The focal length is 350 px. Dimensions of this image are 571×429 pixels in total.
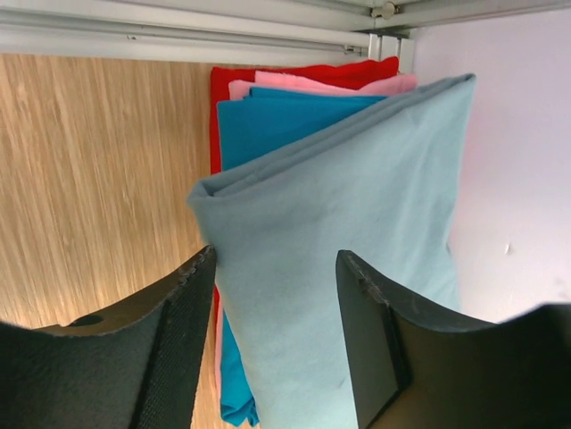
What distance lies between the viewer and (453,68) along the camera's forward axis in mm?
328

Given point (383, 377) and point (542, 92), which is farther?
point (542, 92)

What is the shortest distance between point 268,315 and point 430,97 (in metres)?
0.17

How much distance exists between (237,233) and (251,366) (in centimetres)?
7.5

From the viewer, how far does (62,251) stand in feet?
0.62

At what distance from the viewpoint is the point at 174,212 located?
22.2cm

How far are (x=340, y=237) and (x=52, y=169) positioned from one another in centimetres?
15.3

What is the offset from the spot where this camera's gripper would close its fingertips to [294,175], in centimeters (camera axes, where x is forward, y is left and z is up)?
(1.3, -0.7, 3.7)

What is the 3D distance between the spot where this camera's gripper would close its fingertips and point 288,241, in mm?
21

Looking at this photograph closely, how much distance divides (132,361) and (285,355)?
12.8 cm

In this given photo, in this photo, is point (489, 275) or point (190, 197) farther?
point (489, 275)

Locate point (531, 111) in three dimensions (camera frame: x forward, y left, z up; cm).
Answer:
(28.7, -20.3, 8.7)

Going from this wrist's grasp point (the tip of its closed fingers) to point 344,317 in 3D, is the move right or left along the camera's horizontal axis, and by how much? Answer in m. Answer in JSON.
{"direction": "right", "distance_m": 0.026}

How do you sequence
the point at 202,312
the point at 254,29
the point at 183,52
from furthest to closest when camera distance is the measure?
the point at 254,29
the point at 183,52
the point at 202,312

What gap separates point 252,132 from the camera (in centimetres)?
17.9

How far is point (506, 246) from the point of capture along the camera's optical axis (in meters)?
0.32

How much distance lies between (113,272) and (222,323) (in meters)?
0.07

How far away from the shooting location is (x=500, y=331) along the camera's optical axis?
0.138 feet

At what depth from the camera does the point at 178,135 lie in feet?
0.69

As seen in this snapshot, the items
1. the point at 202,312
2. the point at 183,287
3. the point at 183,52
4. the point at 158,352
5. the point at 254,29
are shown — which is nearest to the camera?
the point at 158,352

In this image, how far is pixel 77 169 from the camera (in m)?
0.18

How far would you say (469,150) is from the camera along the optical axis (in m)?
0.33

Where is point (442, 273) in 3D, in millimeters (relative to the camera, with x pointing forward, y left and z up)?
(282, -127, -46)

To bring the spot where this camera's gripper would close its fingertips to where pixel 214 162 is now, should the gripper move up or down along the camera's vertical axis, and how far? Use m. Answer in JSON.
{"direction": "up", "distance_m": 0.053}

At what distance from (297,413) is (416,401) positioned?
15.5 centimetres

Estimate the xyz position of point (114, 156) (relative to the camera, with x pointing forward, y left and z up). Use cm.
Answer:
(19.1, 9.4, 3.3)

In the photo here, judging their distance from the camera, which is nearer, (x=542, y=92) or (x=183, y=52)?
(x=183, y=52)
